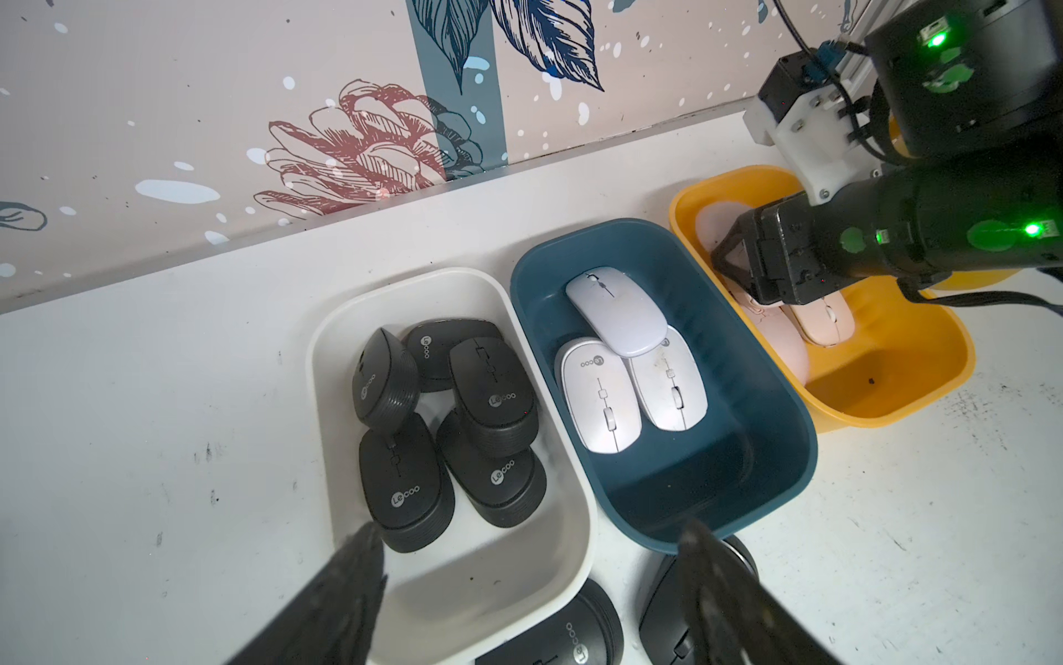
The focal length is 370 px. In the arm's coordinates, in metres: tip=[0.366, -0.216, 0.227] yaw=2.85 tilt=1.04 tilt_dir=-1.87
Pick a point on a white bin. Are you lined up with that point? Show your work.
White bin: pixel (490, 576)
Where the gripper would land if lowered straight down: (525, 564)
Offset right in the picture ≈ -0.025 m
Offset up in the picture ≈ -0.007 m
Picture right, in the arm's axes = (cos(yaw), sin(yaw)) = (cos(2.85), sin(2.85)) = (-0.958, 0.287)
Picture up, in the arm's axes = (-sin(yaw), cos(yaw)) = (-0.287, -0.958)
Move = offset right · picture right + offset up · picture up = -0.025 · (-0.958, 0.287) + (-0.007) · (-0.287, -0.958) = (0.026, 0.000) m
Goal = tip + move = (0.366, -0.216) + (0.026, 0.000) = (0.392, -0.216) m
Length of the move = √(0.026² + 0.000²) = 0.026 m
Lined up (within 0.02 m)? 0.026 ≥ 0.02, so no
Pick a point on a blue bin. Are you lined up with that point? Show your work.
Blue bin: pixel (748, 460)
Where the gripper would land if lowered straight down: (525, 564)
Offset right in the picture ≈ 0.183 m
Offset up in the picture ≈ 0.068 m
Picture right, in the arm's axes = (cos(yaw), sin(yaw)) = (cos(2.85), sin(2.85)) = (-0.958, 0.287)
Picture up, in the arm's axes = (-sin(yaw), cos(yaw)) = (-0.287, -0.958)
Move = offset right · picture right + offset up · picture up = 0.183 · (-0.958, 0.287) + 0.068 · (-0.287, -0.958) = (-0.195, -0.013) m
Goal = tip + move = (0.366, -0.216) + (-0.195, -0.013) = (0.171, -0.229) m
Length of the move = √((-0.195)² + (-0.013)²) = 0.195 m
Lined up (within 0.02 m)? 0.195 ≥ 0.02, so no
